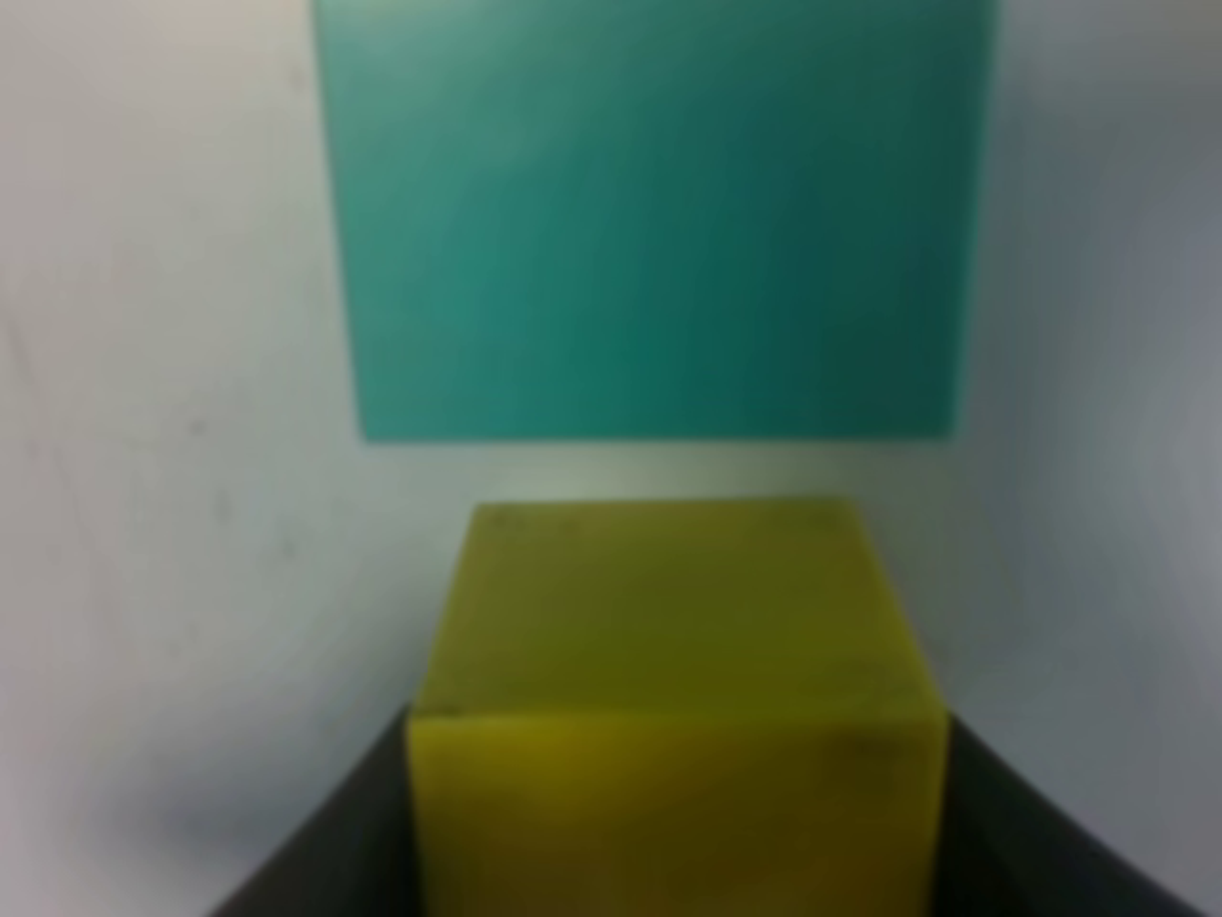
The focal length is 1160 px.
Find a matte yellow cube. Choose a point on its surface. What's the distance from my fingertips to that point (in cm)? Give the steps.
Where the fingertips would meet: pixel (639, 749), depth ≈ 12.0 cm
Matte yellow cube: pixel (678, 709), depth ≈ 9.3 cm
Forward = object depth − fingertip depth = 9.3 − 12.0 = -2.7 cm
Right of the fingertips ≈ 0.3 cm
Down from the fingertips ≈ -1.0 cm
Distance = √(forward² + right² + down²) = √((-2.7)² + 0.3² + (-1.0)²) = 2.9 cm
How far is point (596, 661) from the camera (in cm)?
9.9
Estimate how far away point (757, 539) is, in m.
0.116
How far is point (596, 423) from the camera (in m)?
0.117
